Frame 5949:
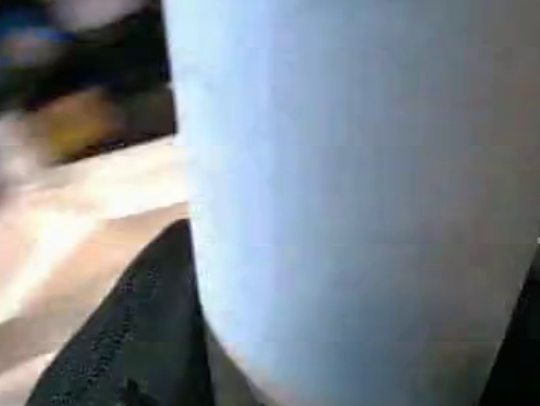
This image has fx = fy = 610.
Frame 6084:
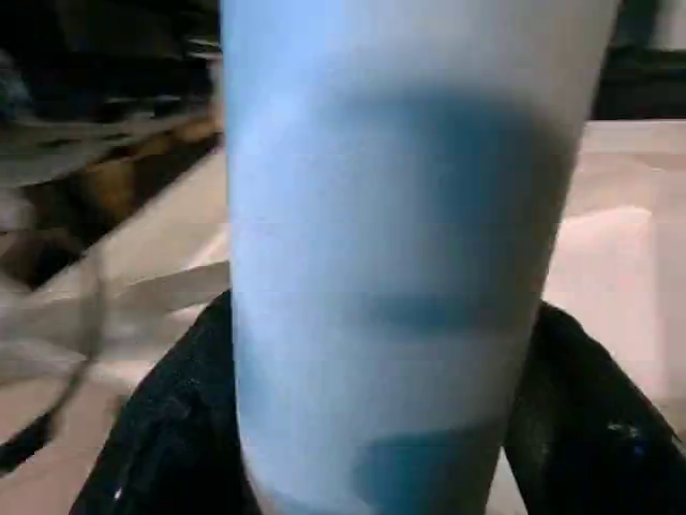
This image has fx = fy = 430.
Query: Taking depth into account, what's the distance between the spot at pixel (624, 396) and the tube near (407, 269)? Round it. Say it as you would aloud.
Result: Four centimetres.
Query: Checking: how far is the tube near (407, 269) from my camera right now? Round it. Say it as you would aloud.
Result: Five centimetres.
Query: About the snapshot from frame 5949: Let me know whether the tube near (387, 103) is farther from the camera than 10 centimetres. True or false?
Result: False.
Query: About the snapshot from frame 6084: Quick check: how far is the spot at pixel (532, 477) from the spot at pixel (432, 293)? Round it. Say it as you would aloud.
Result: Four centimetres.
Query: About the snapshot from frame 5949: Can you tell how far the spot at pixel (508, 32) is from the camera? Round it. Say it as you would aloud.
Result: Five centimetres.
